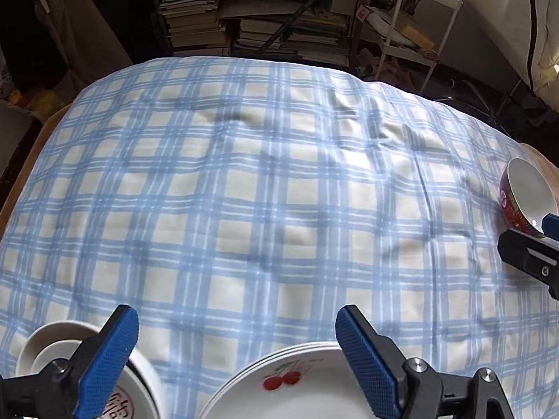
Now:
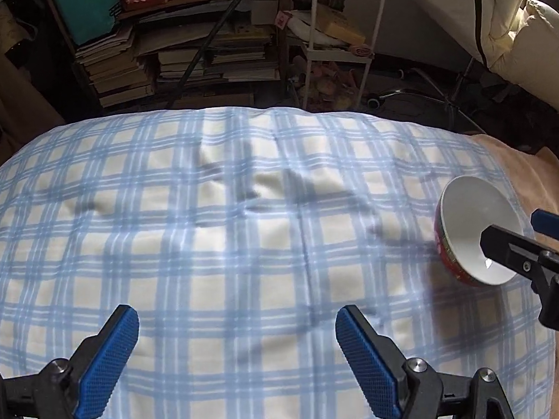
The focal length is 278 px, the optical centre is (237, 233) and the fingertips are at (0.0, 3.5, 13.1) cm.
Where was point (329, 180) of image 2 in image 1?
[433, 139]
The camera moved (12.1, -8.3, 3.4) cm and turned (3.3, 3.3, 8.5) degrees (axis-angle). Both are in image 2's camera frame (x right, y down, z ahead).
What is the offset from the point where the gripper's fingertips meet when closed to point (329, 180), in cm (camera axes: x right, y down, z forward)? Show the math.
Match in image 1: (433, 139)
Lens distortion: too large to triangulate
Depth: about 25.3 cm
Right of the camera: about 8.8 cm
Down from the camera: about -5.1 cm
From the fingertips = (right, down, depth) - fingertips = (8.8, -5.1, 25.3) - (0.0, 3.5, 13.1) = (8.8, -8.6, 12.2) cm
Would the fingertips close on that exact spot? no
